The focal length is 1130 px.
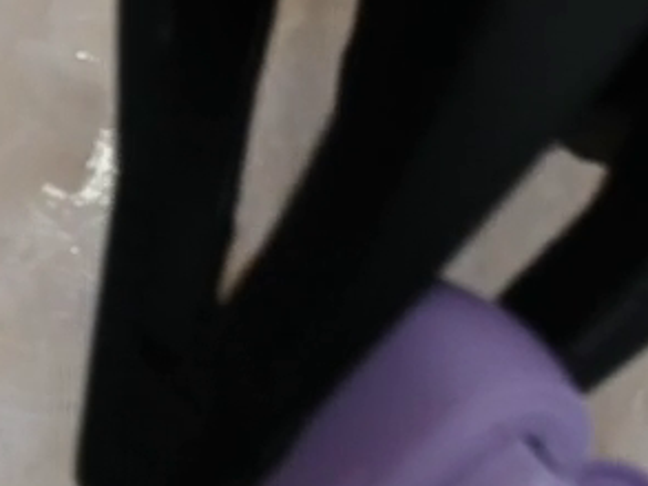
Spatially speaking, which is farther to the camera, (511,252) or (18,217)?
(511,252)

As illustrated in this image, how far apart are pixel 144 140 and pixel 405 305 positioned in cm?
3.3

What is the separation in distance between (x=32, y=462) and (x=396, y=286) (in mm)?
199

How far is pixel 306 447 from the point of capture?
0.311ft

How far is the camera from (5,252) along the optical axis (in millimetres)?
265

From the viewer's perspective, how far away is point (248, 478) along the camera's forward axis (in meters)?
0.095

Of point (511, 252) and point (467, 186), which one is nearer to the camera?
point (467, 186)

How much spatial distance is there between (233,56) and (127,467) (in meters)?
0.043

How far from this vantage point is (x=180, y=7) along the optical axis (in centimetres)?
11.1

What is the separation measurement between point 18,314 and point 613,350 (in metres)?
0.184

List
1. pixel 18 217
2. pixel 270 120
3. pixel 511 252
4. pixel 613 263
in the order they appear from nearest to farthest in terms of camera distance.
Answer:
pixel 613 263 < pixel 18 217 < pixel 270 120 < pixel 511 252

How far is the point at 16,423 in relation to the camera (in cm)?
26.6

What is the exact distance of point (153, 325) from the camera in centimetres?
10.6

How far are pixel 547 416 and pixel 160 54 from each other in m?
0.051

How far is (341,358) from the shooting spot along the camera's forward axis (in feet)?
0.303

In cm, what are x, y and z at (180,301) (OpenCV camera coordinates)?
(-1.4, 0.6, 10.7)

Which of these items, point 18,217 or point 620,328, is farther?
point 18,217

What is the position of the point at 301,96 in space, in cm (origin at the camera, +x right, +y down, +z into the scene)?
(-0.6, -3.9, 30.2)

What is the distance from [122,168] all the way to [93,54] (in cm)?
17.3

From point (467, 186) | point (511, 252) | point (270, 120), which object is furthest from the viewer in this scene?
point (511, 252)

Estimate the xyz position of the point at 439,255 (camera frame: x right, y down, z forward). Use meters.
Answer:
(0.009, 0.001, 0.092)

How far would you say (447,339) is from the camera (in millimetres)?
94

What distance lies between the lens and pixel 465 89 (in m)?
0.085
